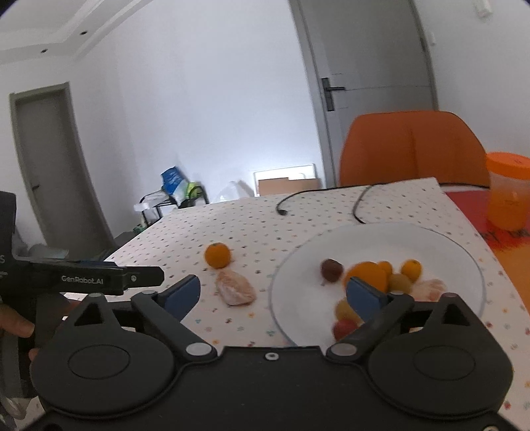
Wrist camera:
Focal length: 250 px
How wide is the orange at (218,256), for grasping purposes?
Around 4.0 cm across.
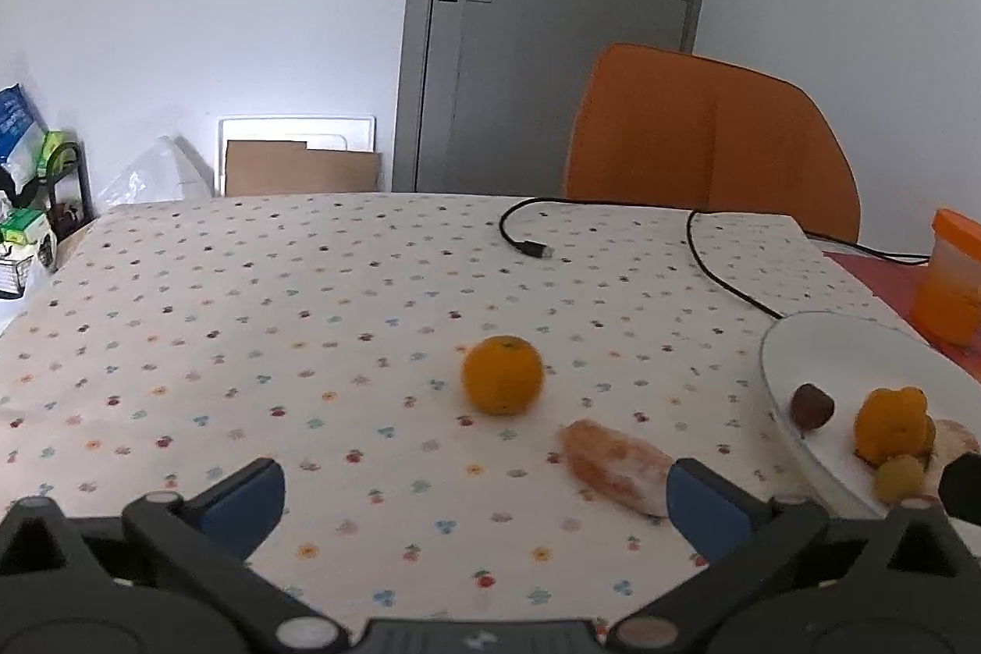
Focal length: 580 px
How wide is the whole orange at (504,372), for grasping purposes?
Around 3.8 cm across.
